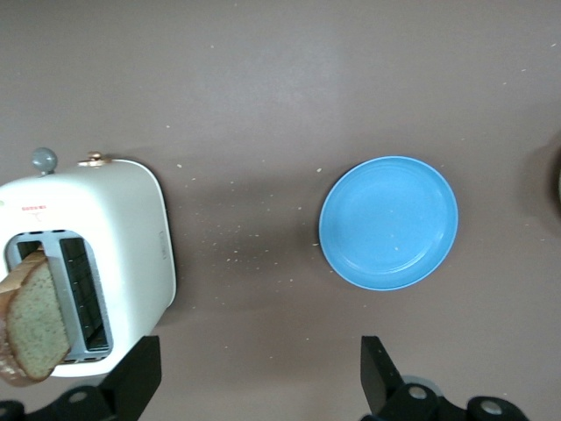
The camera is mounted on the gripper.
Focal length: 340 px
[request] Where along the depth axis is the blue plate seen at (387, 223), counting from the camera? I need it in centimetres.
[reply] About 49.9cm
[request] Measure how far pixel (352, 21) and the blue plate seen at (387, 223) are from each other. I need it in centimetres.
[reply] About 27.8cm
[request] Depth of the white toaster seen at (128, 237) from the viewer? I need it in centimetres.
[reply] About 37.3cm
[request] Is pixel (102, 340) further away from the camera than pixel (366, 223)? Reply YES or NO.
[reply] NO
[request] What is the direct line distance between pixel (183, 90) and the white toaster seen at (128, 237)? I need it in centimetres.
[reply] About 21.2cm
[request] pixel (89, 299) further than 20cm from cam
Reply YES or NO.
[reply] YES
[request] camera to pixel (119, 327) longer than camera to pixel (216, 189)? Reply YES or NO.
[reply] NO
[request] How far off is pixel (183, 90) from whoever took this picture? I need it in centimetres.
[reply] About 45.5cm
